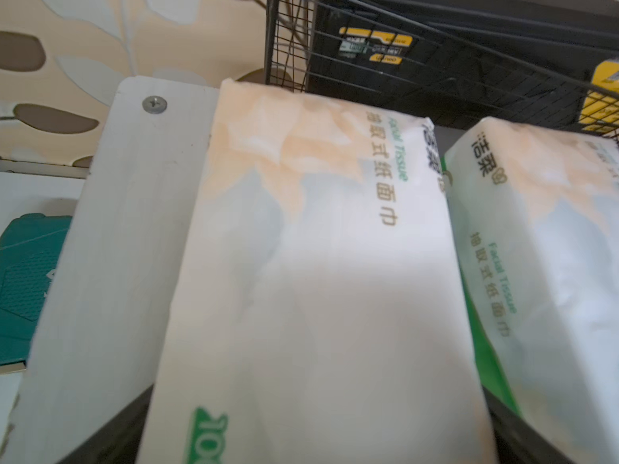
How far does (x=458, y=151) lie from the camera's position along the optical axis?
0.442 ft

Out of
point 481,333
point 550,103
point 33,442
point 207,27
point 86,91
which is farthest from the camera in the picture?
point 86,91

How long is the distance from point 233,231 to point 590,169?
156mm

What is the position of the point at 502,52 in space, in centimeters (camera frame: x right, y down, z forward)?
(10.5, -9.2, 14.3)

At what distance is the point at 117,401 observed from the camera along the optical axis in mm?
98

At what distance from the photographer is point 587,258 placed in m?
0.096

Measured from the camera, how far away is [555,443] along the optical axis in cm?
8.8

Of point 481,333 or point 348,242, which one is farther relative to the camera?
point 481,333

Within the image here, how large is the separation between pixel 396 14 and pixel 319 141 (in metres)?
0.086

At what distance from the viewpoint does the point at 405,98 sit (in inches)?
7.01

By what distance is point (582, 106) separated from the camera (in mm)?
178

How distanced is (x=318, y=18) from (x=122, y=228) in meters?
0.131

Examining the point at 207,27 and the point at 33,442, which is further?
the point at 207,27

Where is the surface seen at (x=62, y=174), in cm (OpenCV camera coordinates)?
(-43.4, -9.5, 48.1)

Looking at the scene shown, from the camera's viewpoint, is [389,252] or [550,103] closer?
[389,252]

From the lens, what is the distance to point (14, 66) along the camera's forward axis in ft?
1.087

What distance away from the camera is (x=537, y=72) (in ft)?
0.497

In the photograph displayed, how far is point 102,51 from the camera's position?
0.315m

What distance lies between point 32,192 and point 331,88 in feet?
1.791

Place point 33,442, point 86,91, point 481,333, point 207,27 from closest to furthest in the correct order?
1. point 33,442
2. point 481,333
3. point 207,27
4. point 86,91

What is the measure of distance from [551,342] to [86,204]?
7.58 inches

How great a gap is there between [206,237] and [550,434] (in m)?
0.130

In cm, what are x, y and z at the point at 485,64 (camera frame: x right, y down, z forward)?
(10.1, -9.0, 15.0)
